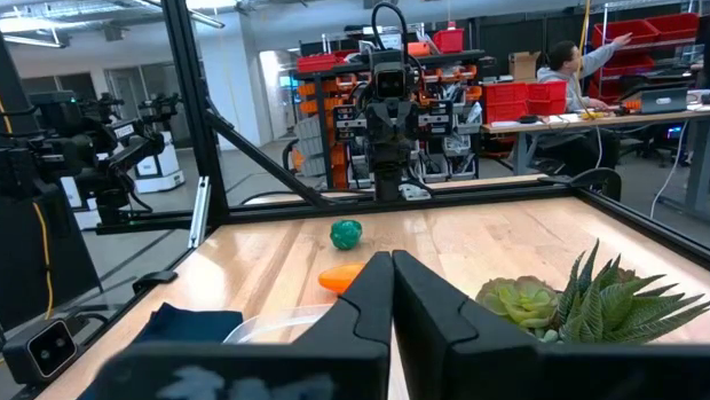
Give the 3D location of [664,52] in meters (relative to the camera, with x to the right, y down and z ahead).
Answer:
(2.990, -1.427, 3.543)

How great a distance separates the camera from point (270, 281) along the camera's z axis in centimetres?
51.7

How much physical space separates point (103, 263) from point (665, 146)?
4.489 meters

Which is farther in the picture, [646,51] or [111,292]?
[646,51]

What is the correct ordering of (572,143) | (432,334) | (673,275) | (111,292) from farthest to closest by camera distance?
(572,143) > (111,292) > (673,275) > (432,334)

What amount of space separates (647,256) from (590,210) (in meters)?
0.168

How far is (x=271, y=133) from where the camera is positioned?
4.697 metres

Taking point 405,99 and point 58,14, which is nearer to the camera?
point 405,99

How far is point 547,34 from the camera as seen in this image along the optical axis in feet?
11.768

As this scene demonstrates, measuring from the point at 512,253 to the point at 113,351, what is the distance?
51.0cm

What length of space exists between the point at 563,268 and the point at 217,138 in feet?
2.180

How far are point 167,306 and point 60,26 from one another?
5.257m

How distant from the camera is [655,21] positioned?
3.544 m

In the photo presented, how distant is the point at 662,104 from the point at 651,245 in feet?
6.494

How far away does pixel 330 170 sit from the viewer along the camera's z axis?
88.76 inches

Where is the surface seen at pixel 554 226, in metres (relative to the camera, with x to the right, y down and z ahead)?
(0.318, 0.042, 0.585)

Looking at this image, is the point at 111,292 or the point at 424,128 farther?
the point at 111,292

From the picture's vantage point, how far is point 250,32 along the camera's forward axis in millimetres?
4398

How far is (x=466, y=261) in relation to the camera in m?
0.511

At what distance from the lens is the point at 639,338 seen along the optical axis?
0.232 meters

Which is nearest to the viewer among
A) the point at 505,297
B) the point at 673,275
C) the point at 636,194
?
the point at 505,297

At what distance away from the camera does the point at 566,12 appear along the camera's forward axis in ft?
11.731

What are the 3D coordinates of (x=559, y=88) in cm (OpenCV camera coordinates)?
(115.9, -63.1, 208.4)
